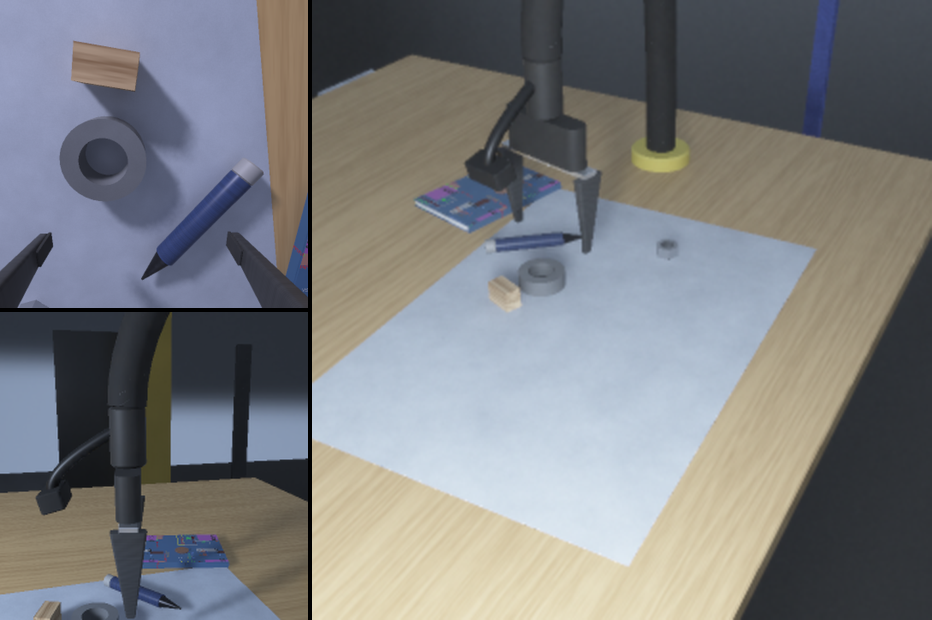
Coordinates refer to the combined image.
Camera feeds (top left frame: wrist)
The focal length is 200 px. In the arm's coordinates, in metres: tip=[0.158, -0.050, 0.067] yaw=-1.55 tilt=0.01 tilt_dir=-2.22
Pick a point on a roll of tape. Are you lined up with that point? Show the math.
Roll of tape: at (93, 179)
Going straight down, the gripper lands at: (139, 207)
Error right in the image ≈ -0.031 m
Error up in the image ≈ 0.030 m
Image right, in the arm's axes = (cos(yaw), sin(yaw)) = (cos(-1.55), sin(-1.55)) = (0.021, -1.000)
Image up, in the arm's axes = (-sin(yaw), cos(yaw)) = (1.000, 0.021)
Move = error right × image right + error up × image up = -0.031 × (0.021, -1.000) + 0.030 × (1.000, 0.021) = (0.029, 0.032) m
New position = tip + move = (0.158, -0.050) + (0.029, 0.032) = (0.187, -0.018) m
Length of the move = √(0.029² + 0.032²) = 0.043 m
Lined up (within 0.02 m)? 0.043 ≥ 0.02, so no
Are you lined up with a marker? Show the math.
Marker: at (204, 215)
Going straight down, the gripper lands at: (139, 207)
Error right in the image ≈ 0.047 m
Error up in the image ≈ 0.002 m
Image right, in the arm's axes = (cos(yaw), sin(yaw)) = (cos(-1.55), sin(-1.55)) = (0.021, -1.000)
Image up, in the arm's axes = (-sin(yaw), cos(yaw)) = (1.000, 0.021)
Move = error right × image right + error up × image up = 0.047 × (0.021, -1.000) + 0.002 × (1.000, 0.021) = (0.003, -0.047) m
New position = tip + move = (0.158, -0.050) + (0.003, -0.047) = (0.161, -0.097) m
Length of the move = √(0.003² + (-0.047)²) = 0.047 m
Lined up (within 0.02 m)? 0.047 ≥ 0.02, so no
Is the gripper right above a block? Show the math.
Block: at (104, 66)
Going straight down, the gripper lands at: (139, 207)
Error right in the image ≈ -0.019 m
Error up in the image ≈ 0.100 m
Image right, in the arm's axes = (cos(yaw), sin(yaw)) = (cos(-1.55), sin(-1.55)) = (0.021, -1.000)
Image up, in the arm's axes = (-sin(yaw), cos(yaw)) = (1.000, 0.021)
Move = error right × image right + error up × image up = -0.019 × (0.021, -1.000) + 0.100 × (1.000, 0.021) = (0.100, 0.021) m
New position = tip + move = (0.158, -0.050) + (0.100, 0.021) = (0.258, -0.029) m
Length of the move = √(0.100² + 0.021²) = 0.102 m
Lined up (within 0.02 m)? 0.102 ≥ 0.02, so no
